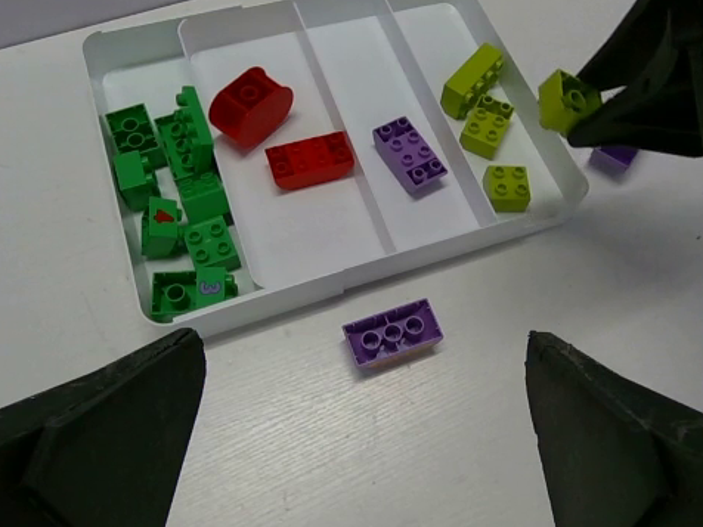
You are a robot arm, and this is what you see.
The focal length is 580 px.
(1) Does the white tray @ (367, 55) appear to the left or to the right of the green lego @ (477, 74) in the frame?
[A] left [B] right
Solution: [A] left
(2) is the green lego @ (477, 74) down or up from the purple brick @ (409, 155) in the frame
[A] up [B] down
Solution: [A] up
(3) Which direction, right or left, takes the gripper farther from the purple brick @ (409, 155)?
[A] right [B] left
Solution: [B] left
